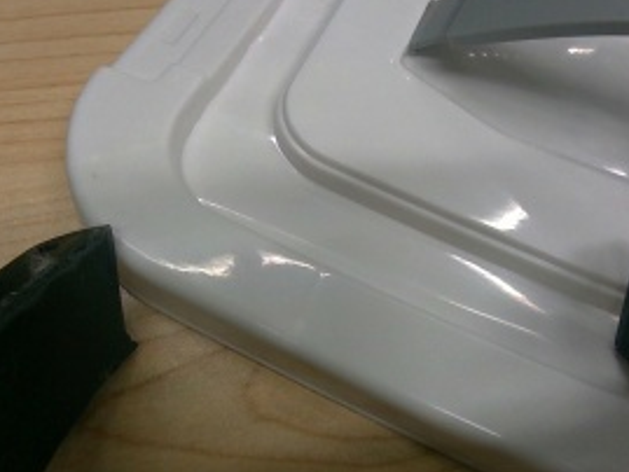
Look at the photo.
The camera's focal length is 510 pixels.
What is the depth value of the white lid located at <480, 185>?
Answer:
11.1 centimetres
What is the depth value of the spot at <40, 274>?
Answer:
6.8 centimetres
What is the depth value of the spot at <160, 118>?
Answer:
11.0 centimetres
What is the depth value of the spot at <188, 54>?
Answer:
11.9 centimetres
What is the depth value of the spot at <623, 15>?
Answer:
9.1 centimetres
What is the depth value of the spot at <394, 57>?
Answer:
12.5 centimetres
